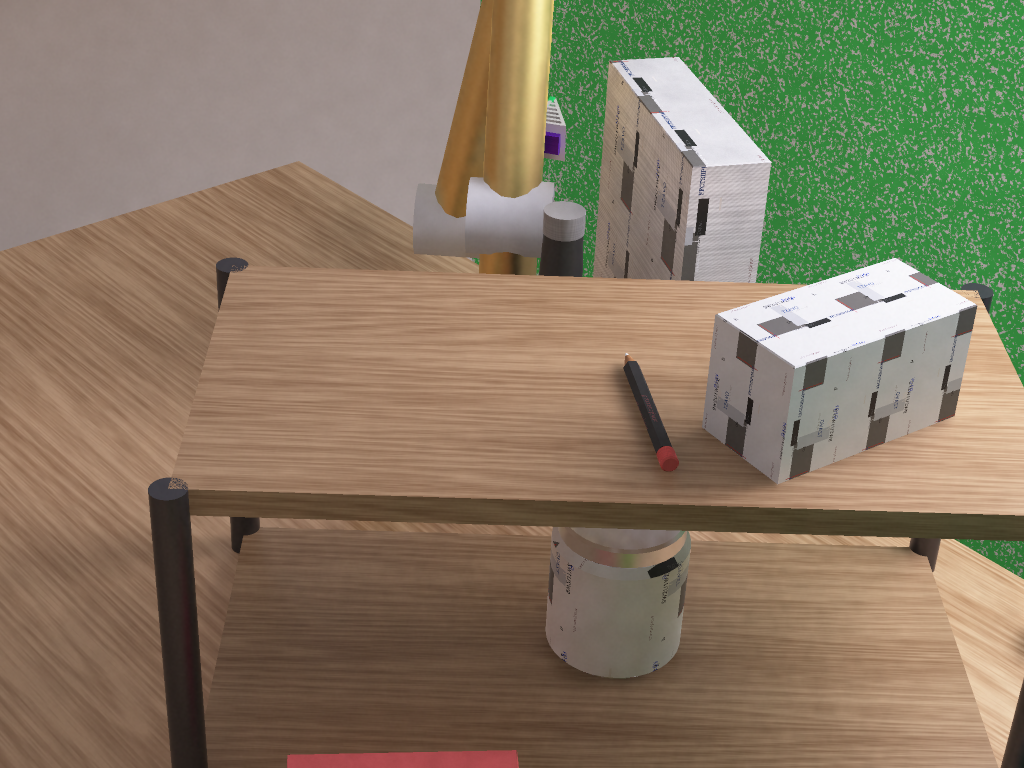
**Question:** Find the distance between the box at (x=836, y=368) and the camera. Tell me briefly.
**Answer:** Somewhere near 93.0cm.

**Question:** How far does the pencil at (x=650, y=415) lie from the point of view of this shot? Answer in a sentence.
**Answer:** It's 98.7cm away.

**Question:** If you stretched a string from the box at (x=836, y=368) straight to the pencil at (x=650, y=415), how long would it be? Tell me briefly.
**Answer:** Approximately 11.4cm.

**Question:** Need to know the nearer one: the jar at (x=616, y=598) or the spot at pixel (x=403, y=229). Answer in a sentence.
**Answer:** I'd say the jar at (x=616, y=598).

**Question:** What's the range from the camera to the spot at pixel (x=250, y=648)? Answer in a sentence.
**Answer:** I'd say 114.0cm.

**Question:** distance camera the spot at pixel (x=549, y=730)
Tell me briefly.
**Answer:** Depth: 108.6cm.

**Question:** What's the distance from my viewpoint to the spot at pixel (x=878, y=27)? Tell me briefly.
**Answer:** Estimated at 152.3cm.

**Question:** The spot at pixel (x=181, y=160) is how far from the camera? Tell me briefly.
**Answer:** Looks like 376.8cm.

